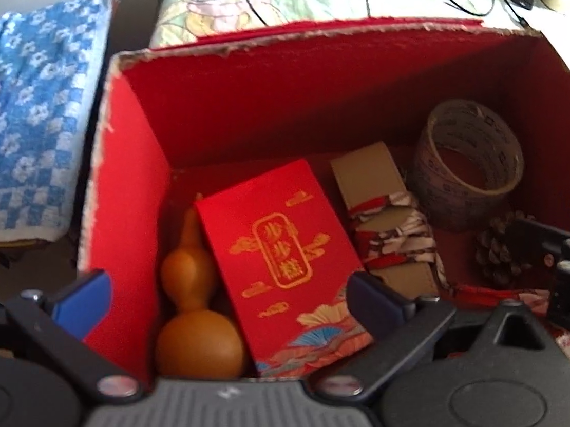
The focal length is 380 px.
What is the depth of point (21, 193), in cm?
35.7
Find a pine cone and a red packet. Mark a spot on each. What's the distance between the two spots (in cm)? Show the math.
Pine cone: at (500, 270), depth ≈ 21.6 cm
Red packet: at (284, 251), depth ≈ 22.9 cm
Gap across the image ≈ 15.7 cm
Depth gap = 22.9 - 21.6 = 1.3 cm
Straight-line distance = √(gap across the image² + depth gap²) = √(15.7² + 1.3²) = 15.8 cm
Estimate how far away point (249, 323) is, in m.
0.208
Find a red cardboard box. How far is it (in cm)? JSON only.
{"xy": [204, 117], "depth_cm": 26.5}
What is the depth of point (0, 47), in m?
0.509
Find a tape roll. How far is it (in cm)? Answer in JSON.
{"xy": [463, 126], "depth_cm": 26.5}
